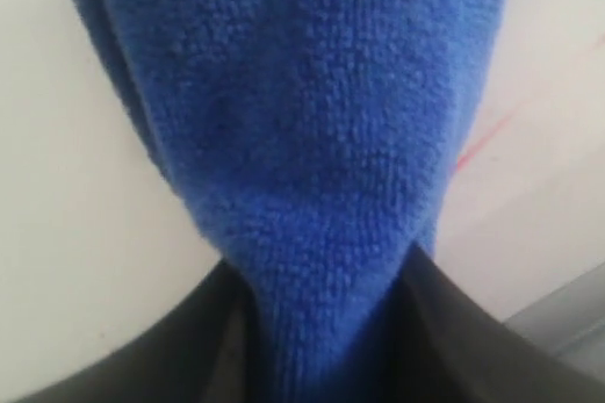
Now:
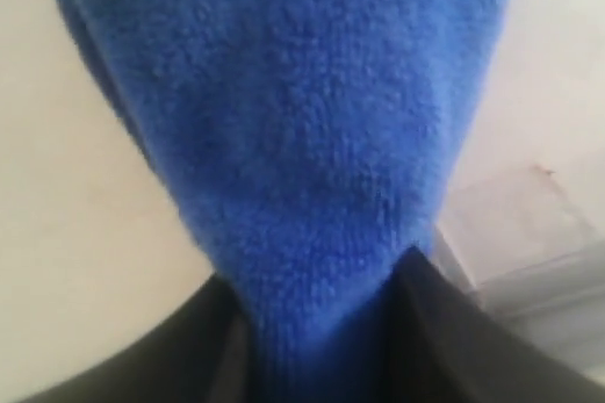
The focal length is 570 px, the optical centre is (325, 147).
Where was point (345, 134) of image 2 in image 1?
moved
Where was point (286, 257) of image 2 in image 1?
moved
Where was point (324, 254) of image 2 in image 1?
moved
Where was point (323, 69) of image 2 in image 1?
moved
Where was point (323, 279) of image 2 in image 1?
moved
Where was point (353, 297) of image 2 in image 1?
moved
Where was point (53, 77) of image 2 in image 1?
out of view
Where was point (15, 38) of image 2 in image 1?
out of view
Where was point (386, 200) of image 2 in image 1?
moved
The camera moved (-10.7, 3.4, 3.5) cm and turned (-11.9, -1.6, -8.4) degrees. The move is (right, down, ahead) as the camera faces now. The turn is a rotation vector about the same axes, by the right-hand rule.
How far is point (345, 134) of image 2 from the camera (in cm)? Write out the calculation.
Same point in image 1: it moved, so can't triangulate
Depth by eye: about 8.9 cm
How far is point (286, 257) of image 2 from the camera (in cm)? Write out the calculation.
Same point in image 1: it moved, so can't triangulate
Depth by eye: about 8.9 cm
